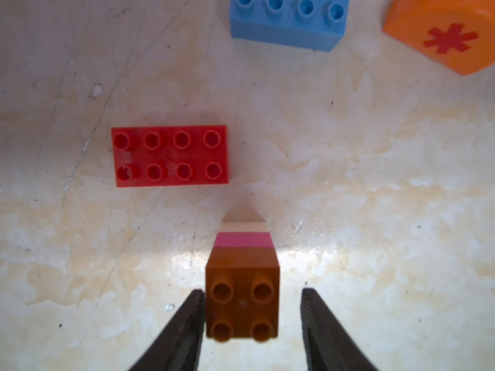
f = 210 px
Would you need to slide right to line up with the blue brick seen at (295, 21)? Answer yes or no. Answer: yes
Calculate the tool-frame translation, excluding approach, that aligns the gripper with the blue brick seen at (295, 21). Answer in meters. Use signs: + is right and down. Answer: 0.024, -0.109
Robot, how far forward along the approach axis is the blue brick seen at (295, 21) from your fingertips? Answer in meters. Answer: 0.076
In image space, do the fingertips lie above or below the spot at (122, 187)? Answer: below
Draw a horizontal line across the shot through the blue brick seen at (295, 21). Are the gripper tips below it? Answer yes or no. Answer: yes
